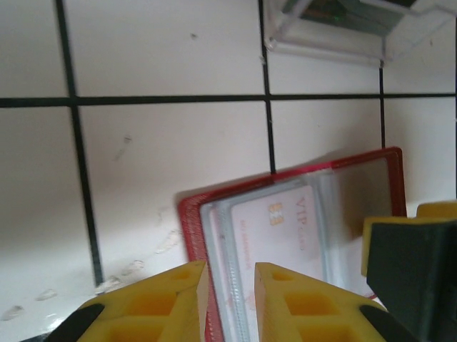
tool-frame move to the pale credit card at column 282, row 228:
right by 3 centimeters, down by 3 centimeters, forward by 6 centimeters
